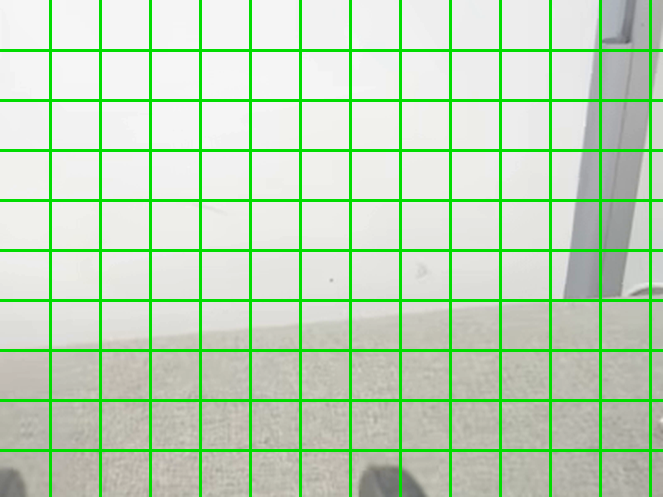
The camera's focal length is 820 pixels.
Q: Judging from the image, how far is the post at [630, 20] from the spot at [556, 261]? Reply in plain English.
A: approx 6.9 inches
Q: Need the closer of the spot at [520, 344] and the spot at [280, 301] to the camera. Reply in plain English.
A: I'd say the spot at [520, 344].
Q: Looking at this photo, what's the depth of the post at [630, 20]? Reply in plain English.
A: Roughly 25.3 inches.
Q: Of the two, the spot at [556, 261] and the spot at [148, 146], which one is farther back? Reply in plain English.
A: The spot at [556, 261] lies farther out.
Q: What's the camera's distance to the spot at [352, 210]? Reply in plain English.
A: I'd say 24.5 inches.
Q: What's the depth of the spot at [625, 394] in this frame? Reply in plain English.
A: I'd say 14.3 inches.
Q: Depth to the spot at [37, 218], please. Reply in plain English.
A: That's 22.8 inches.
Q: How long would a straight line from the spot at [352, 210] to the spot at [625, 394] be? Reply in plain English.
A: About 11.6 inches apart.
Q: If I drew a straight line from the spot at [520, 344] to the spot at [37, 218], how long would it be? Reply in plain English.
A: Somewhere around 13.9 inches.
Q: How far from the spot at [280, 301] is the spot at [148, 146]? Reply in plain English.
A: Looks like 6.1 inches.
